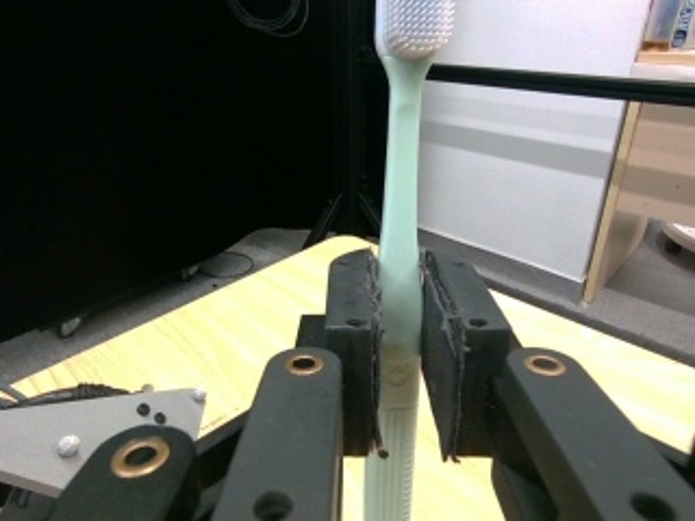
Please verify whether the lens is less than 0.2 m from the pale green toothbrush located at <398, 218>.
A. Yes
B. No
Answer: A. Yes
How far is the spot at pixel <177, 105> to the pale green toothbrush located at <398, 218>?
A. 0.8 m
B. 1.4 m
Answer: B. 1.4 m
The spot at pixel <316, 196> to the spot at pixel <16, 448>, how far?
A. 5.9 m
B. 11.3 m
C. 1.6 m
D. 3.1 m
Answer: C. 1.6 m
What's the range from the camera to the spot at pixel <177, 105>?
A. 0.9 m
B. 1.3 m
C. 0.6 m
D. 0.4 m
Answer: B. 1.3 m
